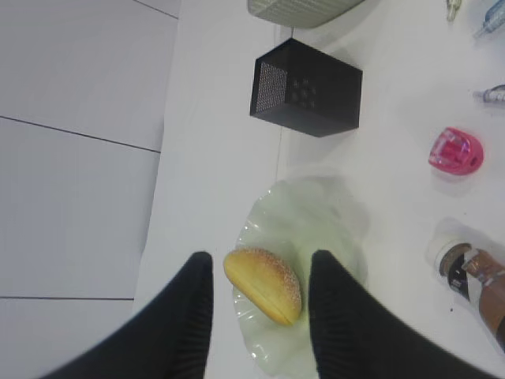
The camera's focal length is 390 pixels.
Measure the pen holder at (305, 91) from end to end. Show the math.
Real span ~ 13.0 cm
Edge pixels: (255, 72), (359, 105)
Span in the image = sqrt((359 - 255)**2 + (105 - 72)**2) = 109 px
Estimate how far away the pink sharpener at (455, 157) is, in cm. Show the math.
Real span ~ 3.5 cm
Edge pixels: (449, 172), (467, 133)
Span in the image = sqrt((467 - 449)**2 + (172 - 133)**2) = 43 px
Depth = focal length * real span / span in the image = 390 * 3.5 / 43 = 31.7 cm
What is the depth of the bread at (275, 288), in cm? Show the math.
Real span ~ 10.8 cm
Edge pixels: (234, 250), (300, 311)
Span in the image = sqrt((300 - 234)**2 + (311 - 250)**2) = 90 px
Depth = focal length * real span / span in the image = 390 * 10.8 / 90 = 46.8 cm
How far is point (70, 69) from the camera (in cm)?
98.5
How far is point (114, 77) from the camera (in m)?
1.047
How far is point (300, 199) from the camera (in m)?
0.459
